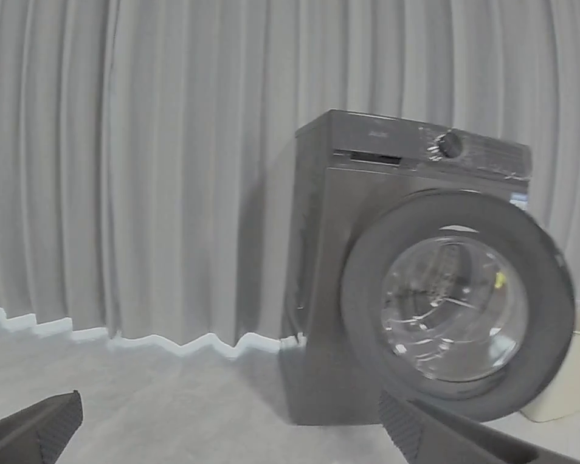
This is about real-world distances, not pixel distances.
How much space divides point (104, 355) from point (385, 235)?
104.2cm

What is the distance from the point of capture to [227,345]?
3.924ft

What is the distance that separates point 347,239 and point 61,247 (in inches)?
41.35

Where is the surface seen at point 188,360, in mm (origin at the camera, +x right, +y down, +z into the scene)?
(-363, 481, 1078)

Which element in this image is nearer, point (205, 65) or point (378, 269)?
point (378, 269)

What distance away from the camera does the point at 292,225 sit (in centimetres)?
109.9

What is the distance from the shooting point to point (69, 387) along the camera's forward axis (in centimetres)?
78.7

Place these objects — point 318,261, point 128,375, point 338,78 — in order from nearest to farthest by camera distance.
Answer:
1. point 318,261
2. point 128,375
3. point 338,78

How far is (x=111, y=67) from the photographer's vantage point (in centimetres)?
88.8

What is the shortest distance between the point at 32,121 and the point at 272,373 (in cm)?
129.4

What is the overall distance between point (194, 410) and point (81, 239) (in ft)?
2.418

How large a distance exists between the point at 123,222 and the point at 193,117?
0.445 meters

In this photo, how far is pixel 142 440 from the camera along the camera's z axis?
26.69 inches

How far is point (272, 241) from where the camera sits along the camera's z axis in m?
1.157

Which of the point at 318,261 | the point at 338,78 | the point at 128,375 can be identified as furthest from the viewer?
the point at 338,78

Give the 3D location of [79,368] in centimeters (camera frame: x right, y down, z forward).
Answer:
(-72.0, 48.8, 89.0)

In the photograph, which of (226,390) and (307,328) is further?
(226,390)

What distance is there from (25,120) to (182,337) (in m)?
1.026

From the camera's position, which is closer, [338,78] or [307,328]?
[307,328]

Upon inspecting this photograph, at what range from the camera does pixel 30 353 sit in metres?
0.885

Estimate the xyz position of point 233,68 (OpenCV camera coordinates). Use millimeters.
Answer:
(-168, -538, 957)

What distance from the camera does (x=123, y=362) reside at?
983mm

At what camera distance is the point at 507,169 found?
750 mm
